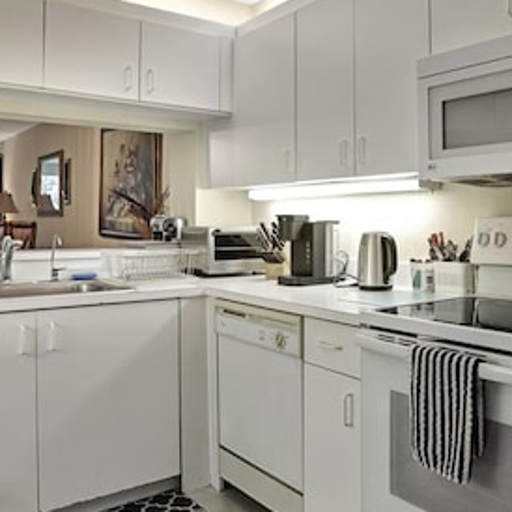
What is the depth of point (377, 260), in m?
2.480
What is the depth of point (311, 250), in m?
2.852
